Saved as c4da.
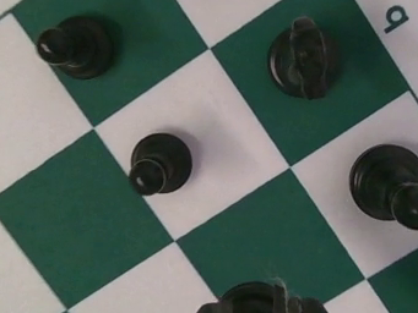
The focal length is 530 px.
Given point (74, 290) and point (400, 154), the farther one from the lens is point (74, 290).
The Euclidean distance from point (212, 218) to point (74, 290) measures 44 millimeters.
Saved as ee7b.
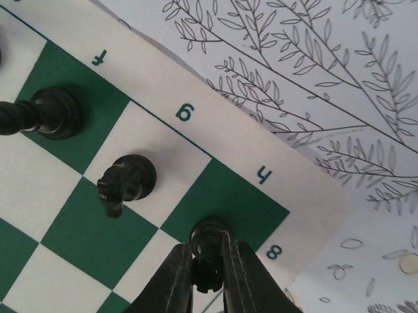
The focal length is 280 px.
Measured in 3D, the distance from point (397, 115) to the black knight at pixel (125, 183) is 100 millimeters.
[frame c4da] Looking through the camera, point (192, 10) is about 133 millimeters away.
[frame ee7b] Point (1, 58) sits 104 millimeters from the camera.
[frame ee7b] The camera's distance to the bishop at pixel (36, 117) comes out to 87 millimeters.
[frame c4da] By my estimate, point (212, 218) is 142 millimeters from the camera.
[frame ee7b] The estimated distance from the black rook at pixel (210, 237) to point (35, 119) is 69 millimeters.
